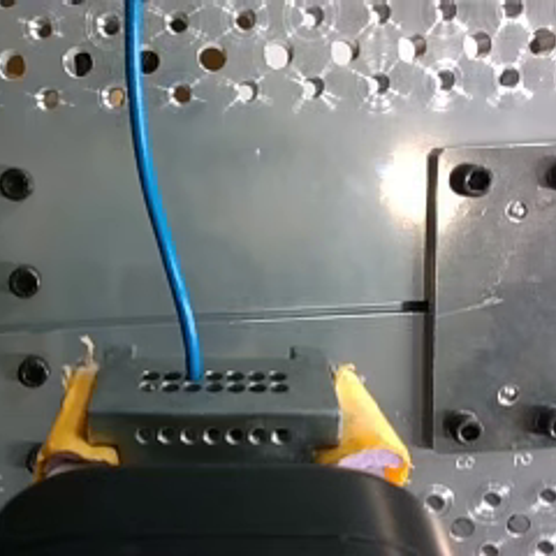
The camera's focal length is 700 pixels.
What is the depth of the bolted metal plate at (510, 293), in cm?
22.8
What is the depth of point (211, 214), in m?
0.220
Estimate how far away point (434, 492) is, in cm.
24.1
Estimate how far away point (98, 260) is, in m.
0.222
